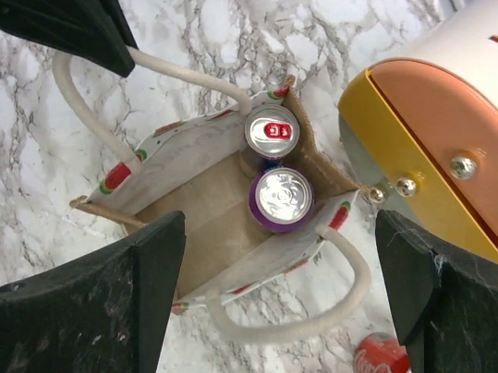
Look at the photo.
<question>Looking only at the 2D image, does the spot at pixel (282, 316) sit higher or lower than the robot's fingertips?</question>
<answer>lower</answer>
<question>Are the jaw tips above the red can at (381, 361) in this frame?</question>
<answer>yes</answer>
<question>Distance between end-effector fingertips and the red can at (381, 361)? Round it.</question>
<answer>about 12 in</answer>
